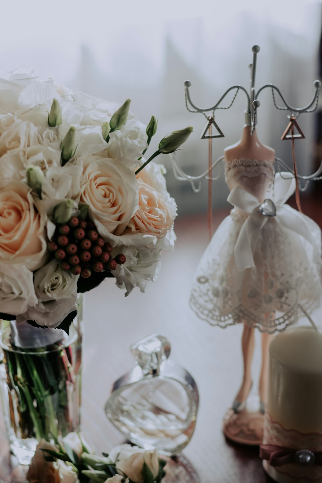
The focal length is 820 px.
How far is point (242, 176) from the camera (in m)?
0.661
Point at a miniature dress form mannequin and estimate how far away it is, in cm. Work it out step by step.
Pixel: (248, 336)
Endpoints: (248, 127), (262, 409)
Size in the image = sqrt((262 - 248)^2 + (409 - 127)^2) = 282 px
Real size ≈ 22.8 cm
Depth = focal length * real size / size in the image = 820 * 22.8 / 282 = 66.3 cm
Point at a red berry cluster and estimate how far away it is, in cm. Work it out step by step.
Pixel: (83, 248)
Endpoints: (55, 232), (116, 266)
Size in the image = sqrt((116 - 55)^2 + (266 - 232)^2) = 70 px
Real size ≈ 4.6 cm
Depth = focal length * real size / size in the image = 820 * 4.6 / 70 = 53.9 cm
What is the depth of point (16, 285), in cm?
52.3
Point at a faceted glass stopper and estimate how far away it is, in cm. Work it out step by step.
Pixel: (151, 353)
Endpoints: (141, 368), (163, 336)
Size in the image = sqrt((163 - 141)^2 + (368 - 336)^2) = 39 px
Real size ≈ 3.2 cm
Depth = focal length * real size / size in the image = 820 * 3.2 / 39 = 67.3 cm
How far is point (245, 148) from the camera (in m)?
0.657
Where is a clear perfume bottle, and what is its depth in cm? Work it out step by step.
Pixel: (154, 399)
Endpoints: (148, 336), (161, 452)
Size in the image = sqrt((161 - 148)^2 + (452 - 336)^2) = 117 px
Real size ≈ 9.8 cm
Depth = focal length * real size / size in the image = 820 * 9.8 / 117 = 68.7 cm
